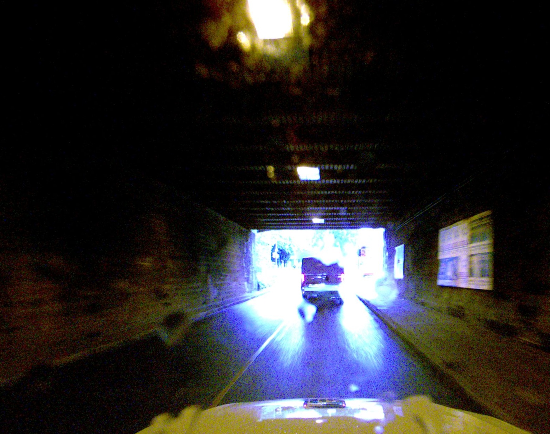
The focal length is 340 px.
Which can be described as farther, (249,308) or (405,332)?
(249,308)

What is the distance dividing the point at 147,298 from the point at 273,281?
63.0 feet

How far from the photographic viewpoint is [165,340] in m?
7.97

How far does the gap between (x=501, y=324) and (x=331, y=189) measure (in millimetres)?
7659

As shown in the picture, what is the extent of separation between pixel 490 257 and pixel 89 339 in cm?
871

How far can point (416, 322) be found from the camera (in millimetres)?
8284

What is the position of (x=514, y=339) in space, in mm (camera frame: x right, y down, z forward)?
(4500, 2221, 5663)

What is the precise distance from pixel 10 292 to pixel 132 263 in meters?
3.40

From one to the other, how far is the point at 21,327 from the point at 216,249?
1031 centimetres

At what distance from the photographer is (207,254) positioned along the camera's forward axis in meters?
14.8

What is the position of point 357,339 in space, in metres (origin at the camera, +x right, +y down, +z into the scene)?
(1.87, 2.68, 7.22)

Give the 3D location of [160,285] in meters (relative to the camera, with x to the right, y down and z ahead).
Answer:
(-3.36, 2.06, 10.71)

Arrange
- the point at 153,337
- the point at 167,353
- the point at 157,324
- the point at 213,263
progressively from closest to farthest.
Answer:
1. the point at 167,353
2. the point at 153,337
3. the point at 157,324
4. the point at 213,263

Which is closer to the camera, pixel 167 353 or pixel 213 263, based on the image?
pixel 167 353

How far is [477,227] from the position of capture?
7.75 meters

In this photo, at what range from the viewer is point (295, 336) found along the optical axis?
7836 mm

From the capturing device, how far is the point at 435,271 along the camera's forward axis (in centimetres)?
1085

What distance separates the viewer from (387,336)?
726cm

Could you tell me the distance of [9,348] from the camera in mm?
5714

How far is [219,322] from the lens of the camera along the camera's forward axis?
10.5 metres

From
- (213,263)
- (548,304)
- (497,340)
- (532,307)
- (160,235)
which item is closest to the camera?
(548,304)

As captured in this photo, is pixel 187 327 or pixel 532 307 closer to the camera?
pixel 532 307

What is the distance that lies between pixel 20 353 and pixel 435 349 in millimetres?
6856
